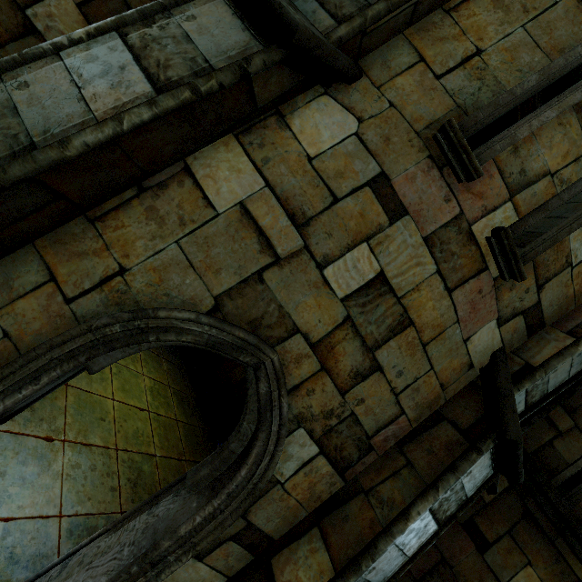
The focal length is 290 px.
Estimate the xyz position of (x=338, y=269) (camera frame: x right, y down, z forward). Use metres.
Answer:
(0.39, -0.17, 2.38)

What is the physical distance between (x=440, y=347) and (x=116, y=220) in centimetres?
301

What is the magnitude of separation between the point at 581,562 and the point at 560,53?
5821 millimetres

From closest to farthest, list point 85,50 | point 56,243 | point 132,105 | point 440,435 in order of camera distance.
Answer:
point 132,105 < point 85,50 < point 56,243 < point 440,435

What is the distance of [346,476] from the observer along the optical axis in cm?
284

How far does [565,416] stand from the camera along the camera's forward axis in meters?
4.14

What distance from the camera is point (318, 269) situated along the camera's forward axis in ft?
7.71

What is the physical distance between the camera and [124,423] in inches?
249

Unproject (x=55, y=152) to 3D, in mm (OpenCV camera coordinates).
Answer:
(-1350, -793, 1665)

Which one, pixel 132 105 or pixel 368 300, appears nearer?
pixel 132 105

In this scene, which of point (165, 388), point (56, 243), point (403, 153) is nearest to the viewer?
point (56, 243)

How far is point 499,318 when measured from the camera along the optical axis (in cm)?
288

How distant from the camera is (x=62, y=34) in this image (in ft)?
9.48

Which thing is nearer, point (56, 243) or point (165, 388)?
point (56, 243)

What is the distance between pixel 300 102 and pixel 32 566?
6.03m

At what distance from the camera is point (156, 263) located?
223 centimetres

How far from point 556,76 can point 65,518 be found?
25.4 feet

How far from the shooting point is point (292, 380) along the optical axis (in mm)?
2385

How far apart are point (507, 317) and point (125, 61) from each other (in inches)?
151

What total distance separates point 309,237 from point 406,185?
3.12 feet

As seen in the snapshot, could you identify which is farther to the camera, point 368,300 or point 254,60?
point 368,300

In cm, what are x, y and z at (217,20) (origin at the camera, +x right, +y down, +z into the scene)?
(-51, -188, 202)

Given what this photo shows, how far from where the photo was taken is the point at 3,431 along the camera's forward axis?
4137 millimetres
